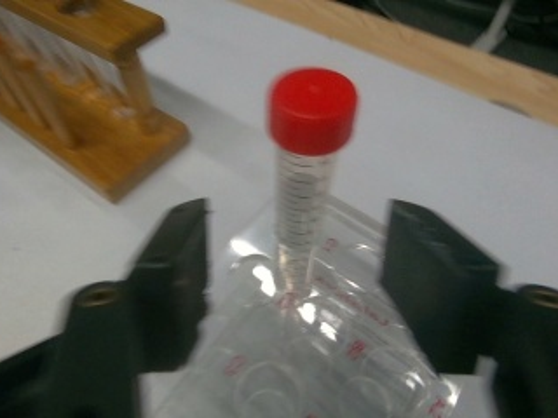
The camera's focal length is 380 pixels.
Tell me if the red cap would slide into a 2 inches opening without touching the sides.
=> Yes
